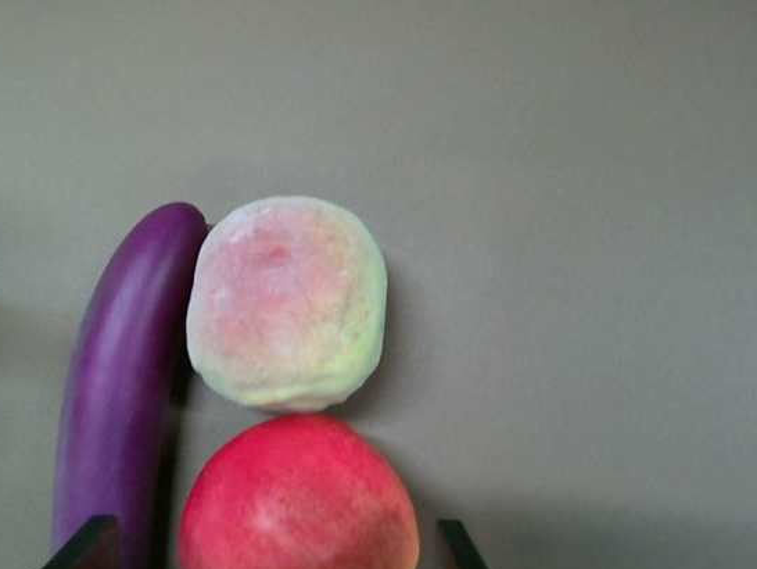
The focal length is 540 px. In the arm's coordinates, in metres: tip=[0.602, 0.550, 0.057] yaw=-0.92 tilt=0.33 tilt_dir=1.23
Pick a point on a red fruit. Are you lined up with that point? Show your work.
Red fruit: pixel (300, 537)
Where the gripper would land: (281, 530)
Offset right in the picture ≈ 0.007 m
Offset up in the picture ≈ 0.000 m
Picture right, in the arm's axes = (cos(yaw), sin(yaw)) = (cos(-0.92), sin(-0.92)) = (0.606, -0.796)
Picture up, in the arm's axes = (-sin(yaw), cos(yaw)) = (0.796, 0.606)
Move = offset right × picture right + offset up × picture up = 0.007 × (0.606, -0.796) + 0.000 × (0.796, 0.606) = (0.004, -0.006) m
Target = tip + move = (0.602, 0.550) + (0.004, -0.006) = (0.606, 0.544) m
Distance to move = √(0.004² + (-0.006)²) = 0.007 m
Lined up (within 0.02 m)? 0.007 < 0.02, so yes
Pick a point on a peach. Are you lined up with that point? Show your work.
Peach: pixel (290, 283)
Where the gripper would land: (281, 530)
Offset right in the picture ≈ 0.004 m
Offset up in the picture ≈ 0.076 m
Picture right, in the arm's axes = (cos(yaw), sin(yaw)) = (cos(-0.92), sin(-0.92)) = (0.606, -0.796)
Picture up, in the arm's axes = (-sin(yaw), cos(yaw)) = (0.796, 0.606)
Move = offset right × picture right + offset up × picture up = 0.004 × (0.606, -0.796) + 0.076 × (0.796, 0.606) = (0.063, 0.043) m
Target = tip + move = (0.602, 0.550) + (0.063, 0.043) = (0.665, 0.593) m
Distance to move = √(0.063² + 0.043²) = 0.076 m
Lined up (within 0.02 m)? 0.076 ≥ 0.02, so no
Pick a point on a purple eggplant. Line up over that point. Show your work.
Purple eggplant: pixel (114, 408)
Where the gripper would land: (281, 530)
Offset right in the picture ≈ -0.070 m
Offset up in the picture ≈ 0.038 m
Picture right, in the arm's axes = (cos(yaw), sin(yaw)) = (cos(-0.92), sin(-0.92)) = (0.606, -0.796)
Picture up, in the arm's axes = (-sin(yaw), cos(yaw)) = (0.796, 0.606)
Move = offset right × picture right + offset up × picture up = -0.070 × (0.606, -0.796) + 0.038 × (0.796, 0.606) = (-0.012, 0.079) m
Target = tip + move = (0.602, 0.550) + (-0.012, 0.079) = (0.590, 0.629) m
Distance to move = √((-0.012)² + 0.079²) = 0.080 m
Lined up before the move (within 0.02 m)? 0.080 ≥ 0.02, so no
